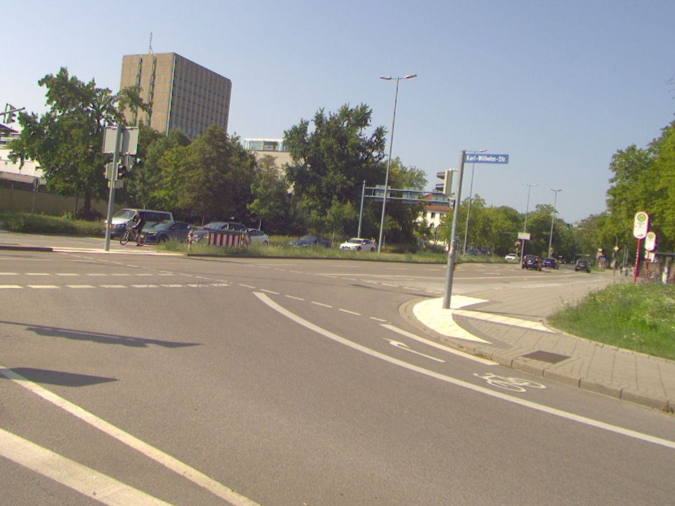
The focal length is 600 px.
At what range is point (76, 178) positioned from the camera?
139 feet

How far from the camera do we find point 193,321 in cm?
885

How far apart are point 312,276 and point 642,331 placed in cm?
928

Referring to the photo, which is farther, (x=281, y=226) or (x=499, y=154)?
(x=281, y=226)

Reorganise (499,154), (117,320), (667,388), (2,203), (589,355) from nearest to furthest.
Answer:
(117,320) < (667,388) < (589,355) < (499,154) < (2,203)

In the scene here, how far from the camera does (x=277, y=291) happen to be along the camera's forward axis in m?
13.6

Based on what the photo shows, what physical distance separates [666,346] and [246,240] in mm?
18967

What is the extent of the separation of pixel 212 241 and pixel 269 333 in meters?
17.4

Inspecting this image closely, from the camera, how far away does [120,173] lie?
21.0 m

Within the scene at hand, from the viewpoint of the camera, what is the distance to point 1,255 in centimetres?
1521

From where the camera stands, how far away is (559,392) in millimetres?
8097

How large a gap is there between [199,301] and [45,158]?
4030 cm

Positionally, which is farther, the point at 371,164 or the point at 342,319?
the point at 371,164

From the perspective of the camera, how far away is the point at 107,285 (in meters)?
11.1

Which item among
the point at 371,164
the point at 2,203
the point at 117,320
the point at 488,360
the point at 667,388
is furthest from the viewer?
the point at 371,164

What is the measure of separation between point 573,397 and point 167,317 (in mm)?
5610

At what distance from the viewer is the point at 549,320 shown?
13.6m

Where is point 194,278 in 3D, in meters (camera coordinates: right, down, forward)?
(-3.44, 0.60, 14.09)

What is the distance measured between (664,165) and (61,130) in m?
51.9

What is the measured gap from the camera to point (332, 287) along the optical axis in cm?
1589

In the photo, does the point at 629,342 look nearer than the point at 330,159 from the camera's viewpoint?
Yes

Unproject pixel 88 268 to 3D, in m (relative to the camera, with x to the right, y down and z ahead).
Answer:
(-6.04, 0.38, 13.94)

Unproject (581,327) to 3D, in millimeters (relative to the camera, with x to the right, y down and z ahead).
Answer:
(4785, 1427, 12761)
